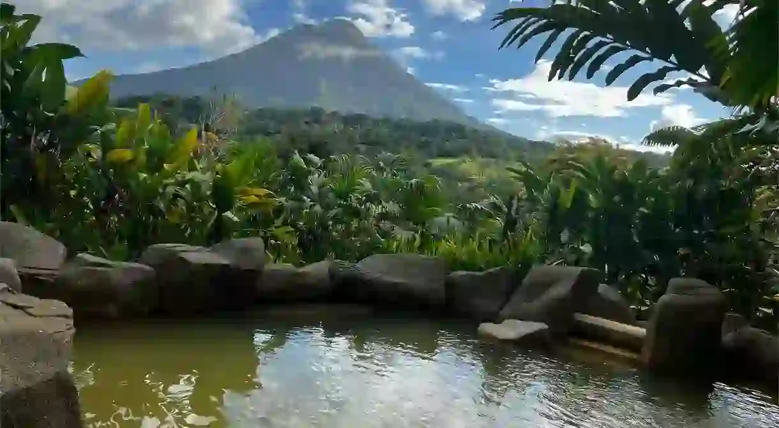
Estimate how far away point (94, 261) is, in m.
3.64
